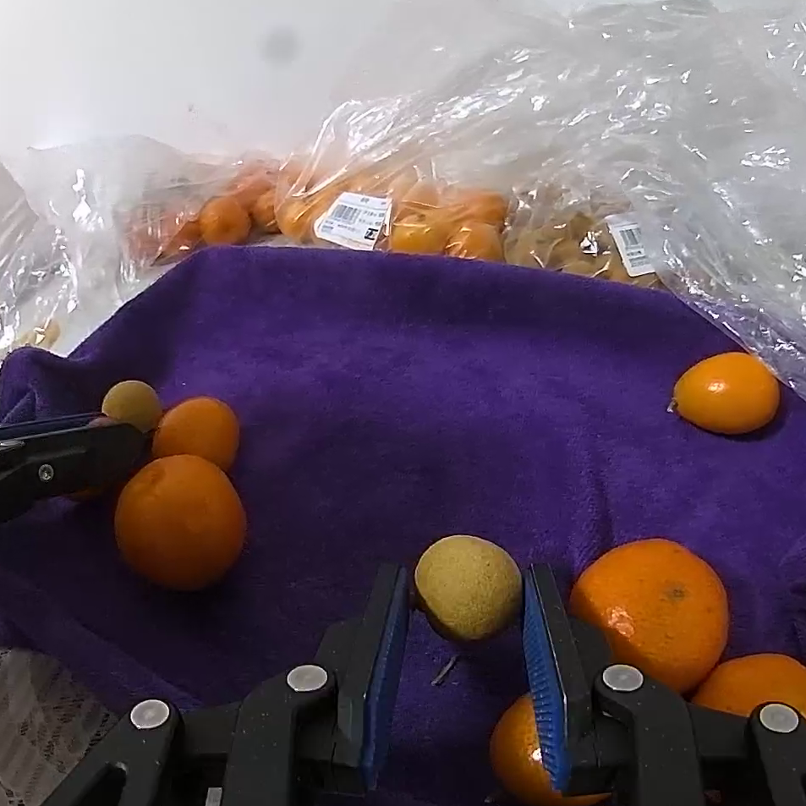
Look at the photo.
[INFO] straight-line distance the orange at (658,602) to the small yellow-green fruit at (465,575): 44 millimetres
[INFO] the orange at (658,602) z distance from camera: 109 millimetres
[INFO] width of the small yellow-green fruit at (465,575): 23 millimetres
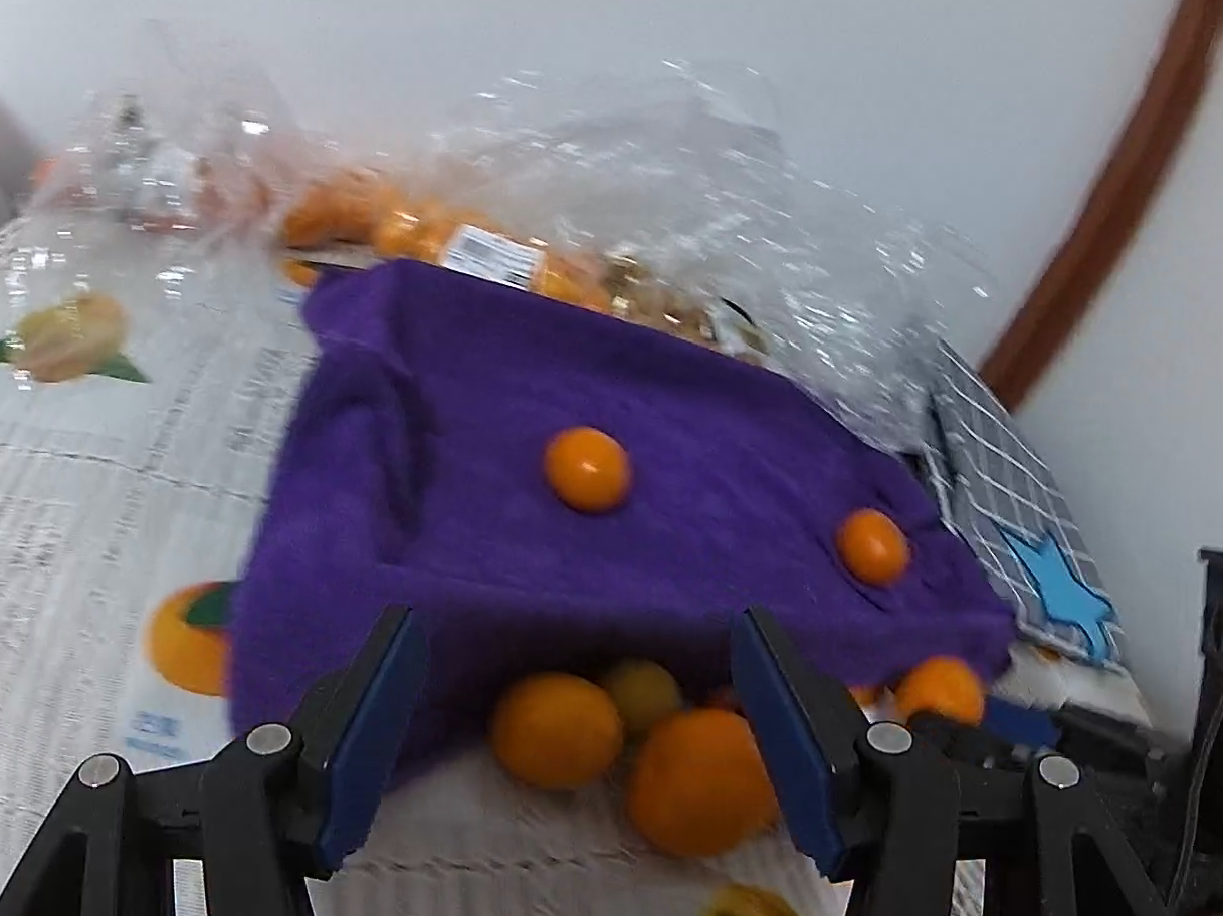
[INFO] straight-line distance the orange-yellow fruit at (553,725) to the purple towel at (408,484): 93 millimetres
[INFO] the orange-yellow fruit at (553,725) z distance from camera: 145 millimetres
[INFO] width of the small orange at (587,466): 34 millimetres
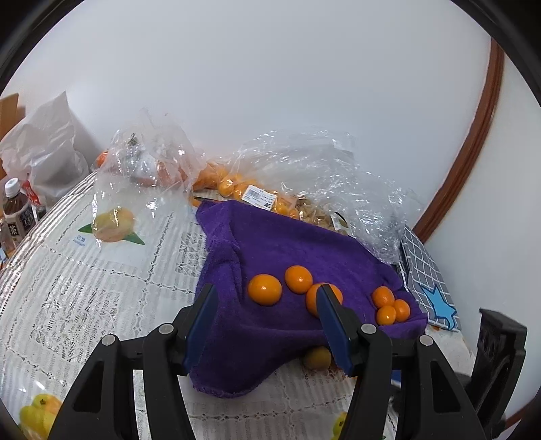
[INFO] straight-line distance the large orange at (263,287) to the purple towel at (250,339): 65 millimetres
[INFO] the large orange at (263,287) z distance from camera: 199 millimetres
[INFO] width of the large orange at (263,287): 35 millimetres
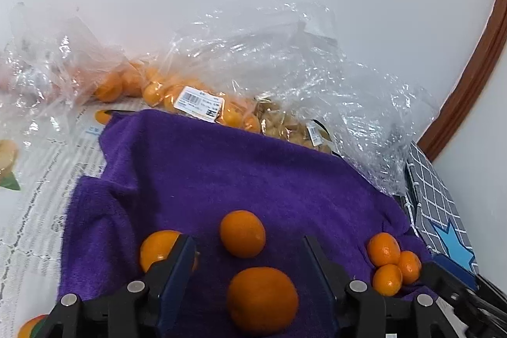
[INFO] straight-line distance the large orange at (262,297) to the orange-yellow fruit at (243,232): 60 millimetres
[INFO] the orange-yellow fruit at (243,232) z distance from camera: 161 millimetres
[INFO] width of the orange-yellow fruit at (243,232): 32 millimetres
